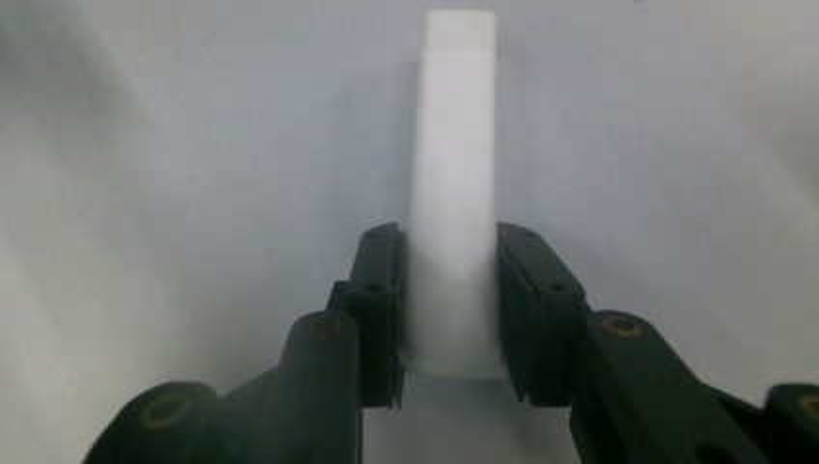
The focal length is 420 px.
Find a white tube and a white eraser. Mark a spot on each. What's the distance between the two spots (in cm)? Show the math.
White tube: pixel (451, 337), depth ≈ 7.6 cm
White eraser: pixel (458, 29), depth ≈ 8.9 cm
Difference across the image ≈ 6.2 cm
Depth difference = 8.9 - 7.6 = 1.3 cm
Total distance = sqrt(difference across the image^2 + depth difference^2) = sqrt(6.2^2 + 1.3^2) = 6.3 cm
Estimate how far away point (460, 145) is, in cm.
8.4
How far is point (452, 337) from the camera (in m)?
0.076
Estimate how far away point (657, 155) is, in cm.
11.4
